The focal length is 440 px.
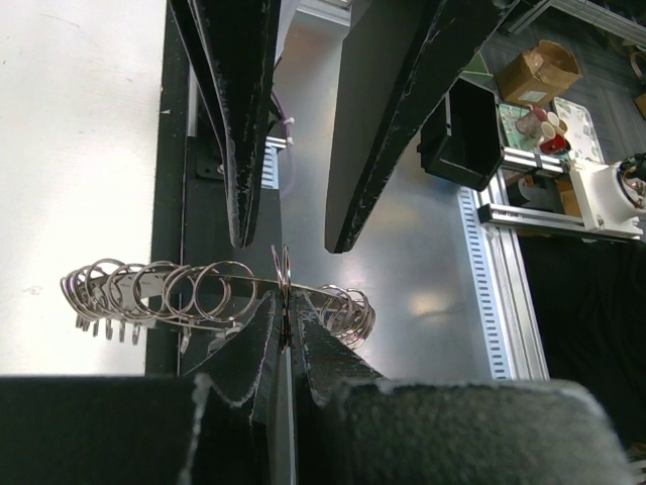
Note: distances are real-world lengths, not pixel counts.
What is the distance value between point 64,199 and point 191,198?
14.3 centimetres

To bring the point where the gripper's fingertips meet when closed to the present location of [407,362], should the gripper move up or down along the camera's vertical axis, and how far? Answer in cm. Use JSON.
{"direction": "down", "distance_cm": 14.5}

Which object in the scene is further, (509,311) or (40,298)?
(509,311)

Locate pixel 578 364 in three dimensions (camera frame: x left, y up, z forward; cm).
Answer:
(-49.6, -23.7, 87.7)

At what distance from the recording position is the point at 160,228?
0.510 meters

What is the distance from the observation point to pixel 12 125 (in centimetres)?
47.0

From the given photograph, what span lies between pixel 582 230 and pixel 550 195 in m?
0.090

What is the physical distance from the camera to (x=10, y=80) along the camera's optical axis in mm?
486

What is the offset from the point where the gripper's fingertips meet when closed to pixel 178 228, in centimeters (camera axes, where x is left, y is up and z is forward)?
(16.5, 3.6, 37.2)

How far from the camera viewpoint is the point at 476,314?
27.71 inches

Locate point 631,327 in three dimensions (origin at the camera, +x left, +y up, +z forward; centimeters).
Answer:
(-61.0, -16.9, 90.0)

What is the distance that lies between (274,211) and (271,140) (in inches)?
4.29

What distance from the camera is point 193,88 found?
1.957ft

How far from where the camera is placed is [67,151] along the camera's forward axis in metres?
0.489

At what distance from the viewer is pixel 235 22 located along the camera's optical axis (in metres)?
0.082

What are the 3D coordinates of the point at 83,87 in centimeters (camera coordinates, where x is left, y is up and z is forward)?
(29.8, 19.3, 52.4)

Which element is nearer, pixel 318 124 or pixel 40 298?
pixel 40 298

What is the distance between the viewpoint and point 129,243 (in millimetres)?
486

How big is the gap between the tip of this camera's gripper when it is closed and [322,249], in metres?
0.461

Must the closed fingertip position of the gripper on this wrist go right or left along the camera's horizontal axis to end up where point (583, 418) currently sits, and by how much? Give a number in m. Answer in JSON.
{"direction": "right", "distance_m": 0.031}

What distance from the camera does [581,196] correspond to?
0.893 metres

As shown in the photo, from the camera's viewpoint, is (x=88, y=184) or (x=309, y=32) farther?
(x=309, y=32)

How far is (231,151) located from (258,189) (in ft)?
0.042

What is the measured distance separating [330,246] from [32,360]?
41.0cm

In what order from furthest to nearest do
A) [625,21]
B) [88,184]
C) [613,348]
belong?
[625,21] > [613,348] > [88,184]

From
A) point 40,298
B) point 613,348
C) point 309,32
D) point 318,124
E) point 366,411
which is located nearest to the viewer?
point 366,411

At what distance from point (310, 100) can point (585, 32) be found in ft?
11.318
